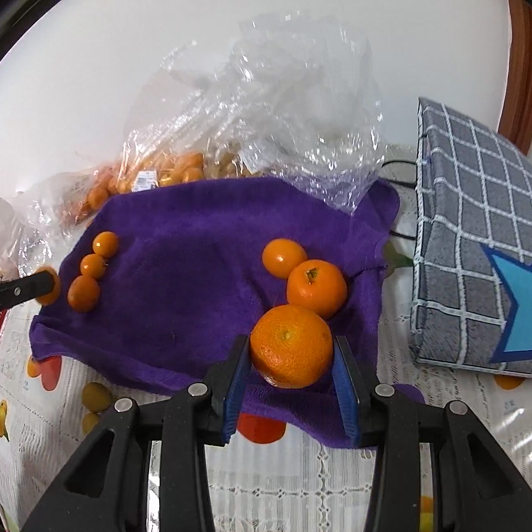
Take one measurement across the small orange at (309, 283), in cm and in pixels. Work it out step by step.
Actual size ~ 4.1 cm
Opposite edges: (289, 274), (346, 299)
Apparent size = sqrt((346 - 289)**2 + (299 - 274)**2) = 62 px
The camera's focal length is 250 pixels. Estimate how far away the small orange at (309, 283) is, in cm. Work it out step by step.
Distance from the camera = focal length * actual size / apparent size = 250 * 4.1 / 62 = 16.5 cm
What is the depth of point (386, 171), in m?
0.284
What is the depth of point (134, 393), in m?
0.161
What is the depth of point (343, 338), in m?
0.110
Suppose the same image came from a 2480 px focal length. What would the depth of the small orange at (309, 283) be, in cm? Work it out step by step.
Distance from the camera = focal length * actual size / apparent size = 2480 * 4.1 / 62 = 164.0 cm
